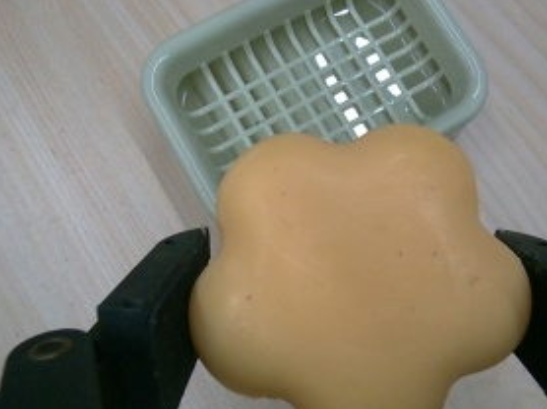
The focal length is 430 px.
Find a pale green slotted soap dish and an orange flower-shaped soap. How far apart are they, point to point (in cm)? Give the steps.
Pale green slotted soap dish: pixel (325, 65), depth ≈ 18.6 cm
Orange flower-shaped soap: pixel (361, 295), depth ≈ 7.1 cm
Difference across the image ≈ 8.2 cm
Depth difference = 18.6 - 7.1 = 11.5 cm
Total distance = √(difference across the image² + depth difference²) = √(8.2² + 11.5²) = 14.1 cm
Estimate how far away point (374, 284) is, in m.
0.072
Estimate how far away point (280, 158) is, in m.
0.077
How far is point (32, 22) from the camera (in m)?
0.193
